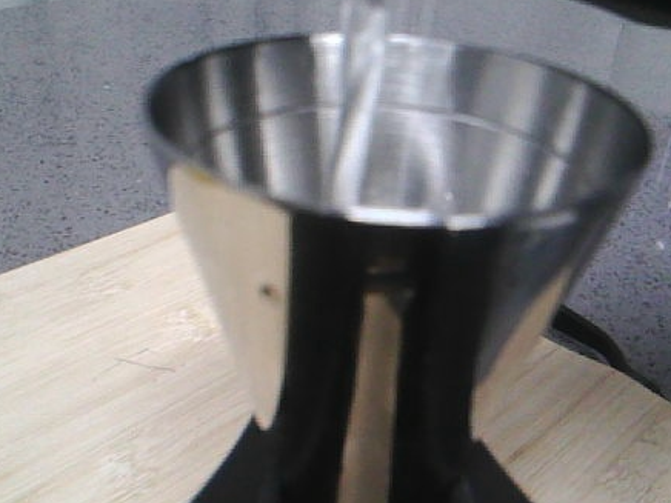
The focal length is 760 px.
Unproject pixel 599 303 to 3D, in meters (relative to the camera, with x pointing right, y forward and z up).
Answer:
(0.115, 0.327, -0.023)

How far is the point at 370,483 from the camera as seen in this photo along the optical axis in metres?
0.079

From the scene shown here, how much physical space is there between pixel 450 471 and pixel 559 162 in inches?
1.70

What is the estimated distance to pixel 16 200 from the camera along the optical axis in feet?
1.190

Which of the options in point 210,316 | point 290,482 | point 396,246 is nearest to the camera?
point 396,246

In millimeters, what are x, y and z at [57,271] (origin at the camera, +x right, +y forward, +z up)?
(-105, 293, -7)

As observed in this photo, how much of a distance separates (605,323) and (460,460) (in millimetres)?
254

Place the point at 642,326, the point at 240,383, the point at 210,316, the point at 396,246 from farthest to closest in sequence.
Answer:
1. the point at 642,326
2. the point at 210,316
3. the point at 240,383
4. the point at 396,246

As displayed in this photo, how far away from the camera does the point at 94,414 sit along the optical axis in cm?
23.8

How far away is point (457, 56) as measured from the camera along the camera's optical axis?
4.16 inches

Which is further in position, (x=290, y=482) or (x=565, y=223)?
(x=290, y=482)

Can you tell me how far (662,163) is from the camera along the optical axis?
44.1 centimetres

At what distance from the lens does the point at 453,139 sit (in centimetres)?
11.1

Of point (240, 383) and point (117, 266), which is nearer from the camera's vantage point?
point (240, 383)

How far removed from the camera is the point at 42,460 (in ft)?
0.731

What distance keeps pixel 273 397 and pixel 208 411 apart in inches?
6.67

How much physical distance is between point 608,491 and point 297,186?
16.3cm

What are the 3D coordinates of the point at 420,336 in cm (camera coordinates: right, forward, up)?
(0.7, 6.5, -0.7)

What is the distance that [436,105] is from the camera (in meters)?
0.110

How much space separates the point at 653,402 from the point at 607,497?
4.8cm

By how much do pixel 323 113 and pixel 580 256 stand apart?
0.051 metres

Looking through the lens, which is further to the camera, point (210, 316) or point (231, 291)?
point (210, 316)

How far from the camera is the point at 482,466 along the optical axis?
0.291 feet
